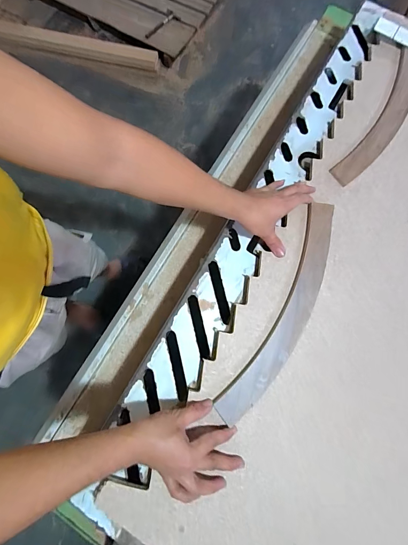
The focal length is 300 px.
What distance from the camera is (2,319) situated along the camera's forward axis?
0.38m

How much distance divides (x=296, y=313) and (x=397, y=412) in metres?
0.23

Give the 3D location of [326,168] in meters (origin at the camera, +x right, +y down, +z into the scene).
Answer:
(0.259, -0.230, 0.652)

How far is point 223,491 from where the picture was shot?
57.0 centimetres

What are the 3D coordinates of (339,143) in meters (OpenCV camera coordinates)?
(0.292, -0.289, 0.659)

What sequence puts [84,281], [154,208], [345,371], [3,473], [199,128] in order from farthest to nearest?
[199,128] > [154,208] > [84,281] > [345,371] > [3,473]

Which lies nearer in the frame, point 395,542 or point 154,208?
point 395,542

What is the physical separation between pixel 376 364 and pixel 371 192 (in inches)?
13.10

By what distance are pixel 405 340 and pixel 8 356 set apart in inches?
26.78

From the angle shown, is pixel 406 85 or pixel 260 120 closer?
pixel 406 85

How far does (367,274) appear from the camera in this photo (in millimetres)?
637

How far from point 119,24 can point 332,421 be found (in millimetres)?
1986

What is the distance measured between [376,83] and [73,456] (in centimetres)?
92.2

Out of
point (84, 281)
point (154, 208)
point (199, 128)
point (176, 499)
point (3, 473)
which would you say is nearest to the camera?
point (3, 473)

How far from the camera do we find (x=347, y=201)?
0.65 metres

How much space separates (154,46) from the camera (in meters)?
1.50

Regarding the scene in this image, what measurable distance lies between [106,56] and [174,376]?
1681 millimetres

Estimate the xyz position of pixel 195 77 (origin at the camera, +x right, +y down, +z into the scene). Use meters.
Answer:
(-0.049, -1.146, 1.604)

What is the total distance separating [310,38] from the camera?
34.41 inches

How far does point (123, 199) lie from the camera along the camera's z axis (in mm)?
1482

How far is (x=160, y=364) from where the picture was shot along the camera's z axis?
60.0 centimetres

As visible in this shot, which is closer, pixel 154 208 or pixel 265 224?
pixel 265 224

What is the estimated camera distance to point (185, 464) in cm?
51.1
